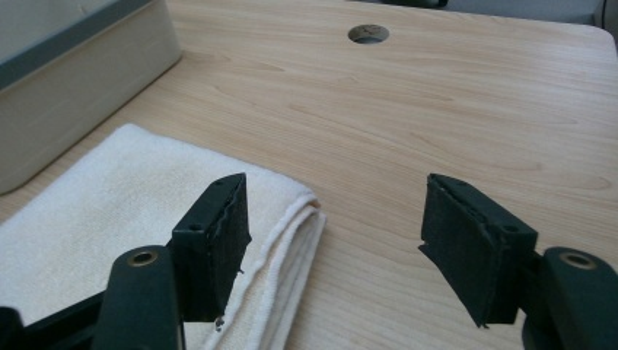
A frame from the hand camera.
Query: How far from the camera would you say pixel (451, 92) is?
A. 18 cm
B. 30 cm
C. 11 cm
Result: B
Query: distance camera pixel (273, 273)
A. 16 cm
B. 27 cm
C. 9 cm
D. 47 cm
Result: A
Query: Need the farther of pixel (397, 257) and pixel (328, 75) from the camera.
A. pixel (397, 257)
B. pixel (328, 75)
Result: B
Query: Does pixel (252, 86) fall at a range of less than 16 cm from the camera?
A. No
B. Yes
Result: A
